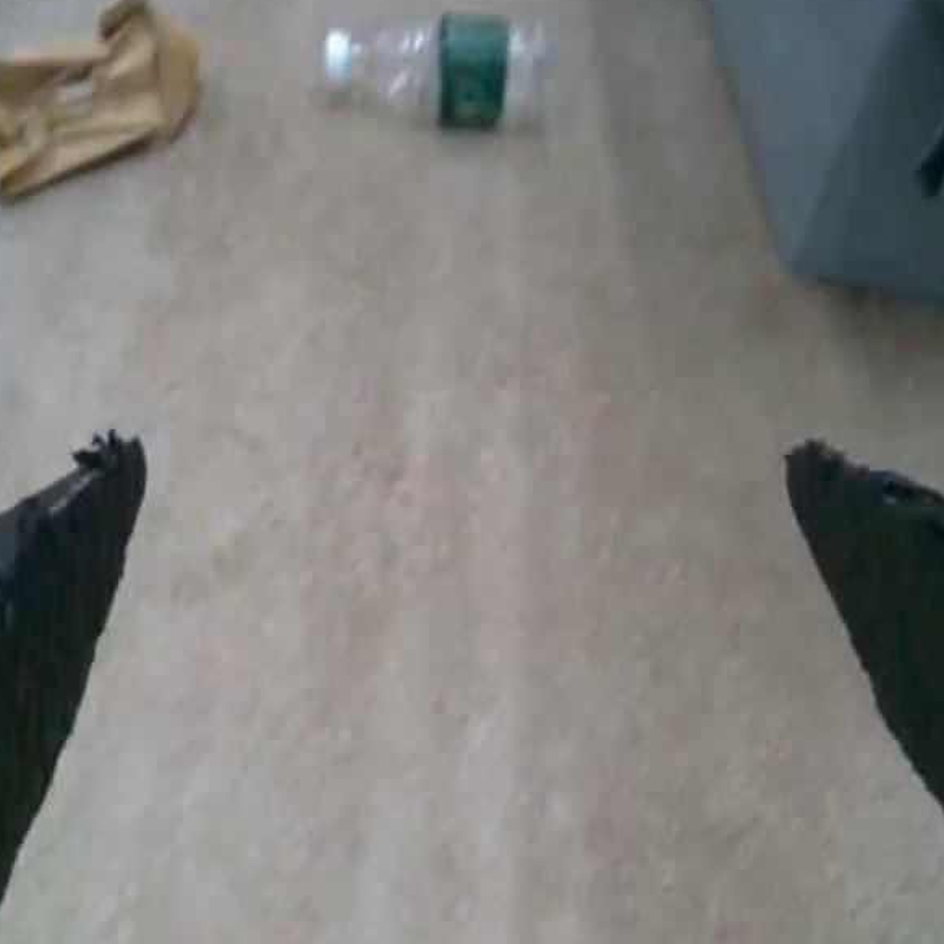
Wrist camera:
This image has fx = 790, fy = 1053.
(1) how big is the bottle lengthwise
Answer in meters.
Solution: 0.176
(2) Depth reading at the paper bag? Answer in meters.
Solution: 0.553
